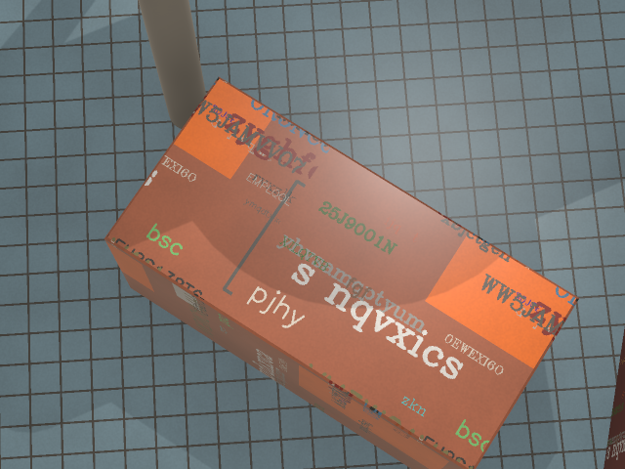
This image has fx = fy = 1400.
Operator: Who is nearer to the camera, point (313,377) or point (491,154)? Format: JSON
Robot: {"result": "point (313,377)"}
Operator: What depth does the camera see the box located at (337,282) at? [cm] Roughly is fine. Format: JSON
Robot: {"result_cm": 43}
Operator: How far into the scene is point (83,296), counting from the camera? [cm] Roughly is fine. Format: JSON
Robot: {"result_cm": 50}
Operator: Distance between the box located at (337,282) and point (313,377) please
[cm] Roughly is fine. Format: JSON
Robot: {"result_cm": 3}
